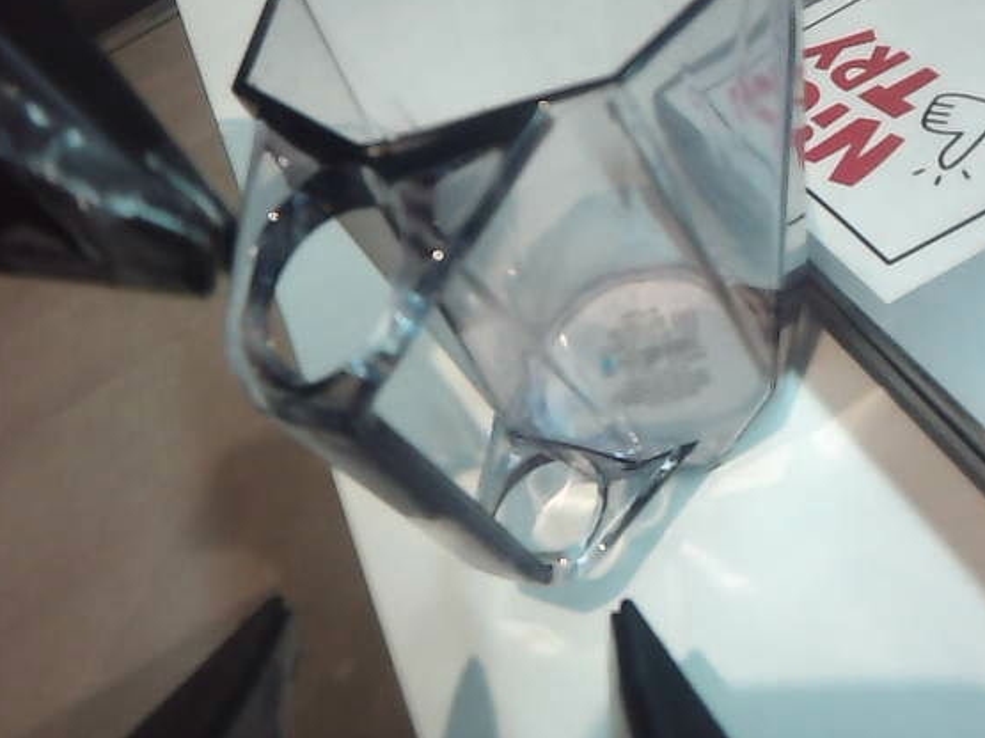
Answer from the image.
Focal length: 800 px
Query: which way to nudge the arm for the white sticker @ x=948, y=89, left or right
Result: Right.
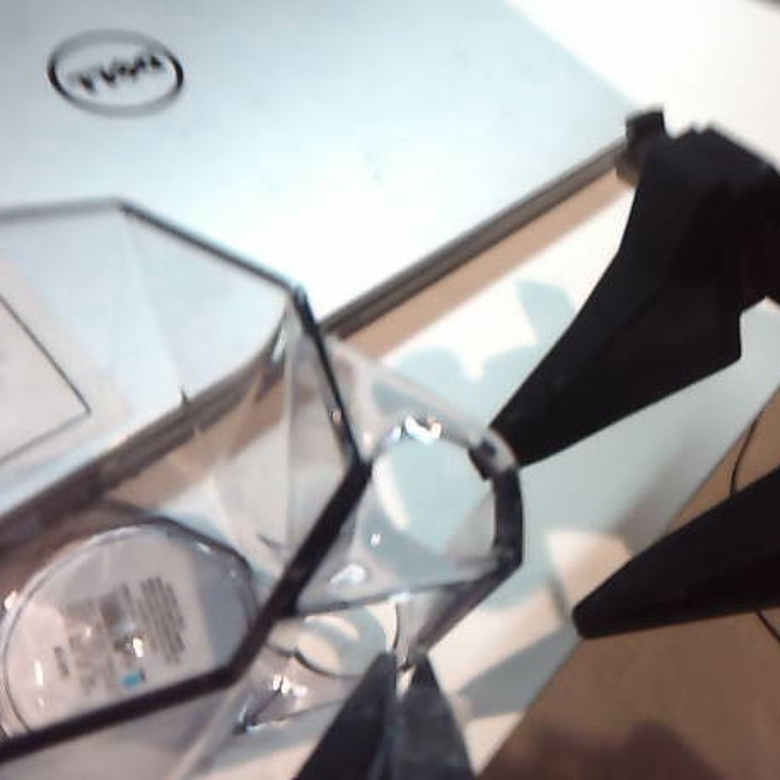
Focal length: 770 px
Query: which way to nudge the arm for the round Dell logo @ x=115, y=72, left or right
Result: Left.
